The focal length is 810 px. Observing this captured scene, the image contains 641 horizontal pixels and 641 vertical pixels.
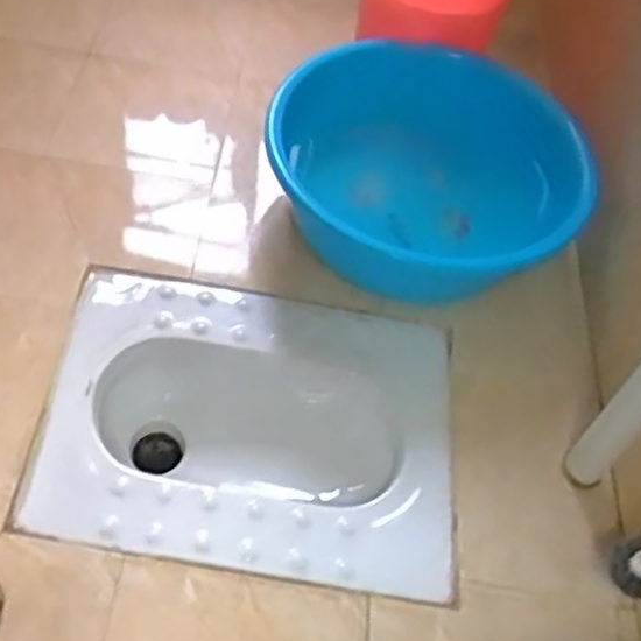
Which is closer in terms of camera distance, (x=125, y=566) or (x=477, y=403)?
(x=125, y=566)

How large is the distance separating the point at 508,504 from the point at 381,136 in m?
0.60

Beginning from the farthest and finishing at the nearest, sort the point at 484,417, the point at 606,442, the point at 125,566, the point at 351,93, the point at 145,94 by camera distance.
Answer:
1. the point at 145,94
2. the point at 351,93
3. the point at 484,417
4. the point at 606,442
5. the point at 125,566

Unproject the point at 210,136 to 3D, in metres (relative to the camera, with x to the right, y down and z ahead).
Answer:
(-0.372, -0.621, 2.676)

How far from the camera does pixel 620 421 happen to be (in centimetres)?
103.6

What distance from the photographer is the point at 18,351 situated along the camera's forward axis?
1.08 meters

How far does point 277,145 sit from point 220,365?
34.5cm

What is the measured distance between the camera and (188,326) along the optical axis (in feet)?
3.88

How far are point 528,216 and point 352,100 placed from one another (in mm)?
339

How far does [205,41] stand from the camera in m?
1.68

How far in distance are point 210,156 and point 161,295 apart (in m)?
1.62

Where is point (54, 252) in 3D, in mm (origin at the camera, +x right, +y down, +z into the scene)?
(-405, -103, 1190)

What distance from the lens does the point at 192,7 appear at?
170.9cm

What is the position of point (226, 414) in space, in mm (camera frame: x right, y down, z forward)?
(-143, 141, 1222)

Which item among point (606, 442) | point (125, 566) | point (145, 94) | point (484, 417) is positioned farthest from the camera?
point (145, 94)

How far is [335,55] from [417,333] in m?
0.51

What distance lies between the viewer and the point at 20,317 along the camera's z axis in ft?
3.63

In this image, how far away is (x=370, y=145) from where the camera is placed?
52.42 inches

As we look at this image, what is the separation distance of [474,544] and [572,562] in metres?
0.12

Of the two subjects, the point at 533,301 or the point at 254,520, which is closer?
the point at 254,520

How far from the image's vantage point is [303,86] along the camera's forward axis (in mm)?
1382

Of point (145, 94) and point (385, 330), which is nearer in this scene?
point (385, 330)

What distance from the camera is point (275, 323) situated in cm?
123.9
